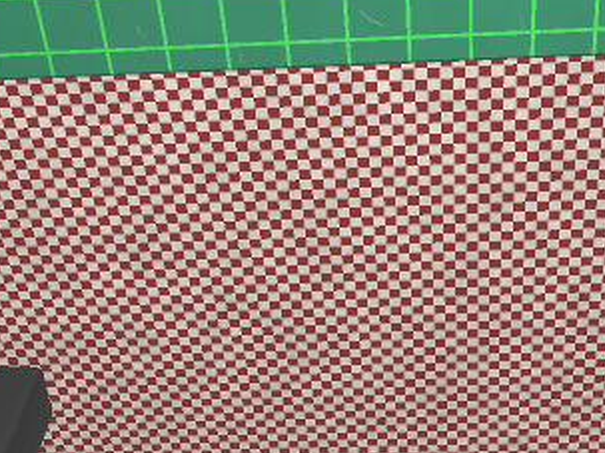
- the spot at x=84, y=48–the spot at x=510, y=276 distance (m): 1.14
- sensor-to-spot at x=510, y=276 distance (m): 1.45
- the spot at x=182, y=348 observed depth (m): 1.58
- the spot at x=428, y=438 observed depth (m): 1.66
- camera depth of the spot at x=366, y=166 (m): 1.36
- the spot at x=182, y=348 distance from the spot at x=366, y=166 (m): 0.45
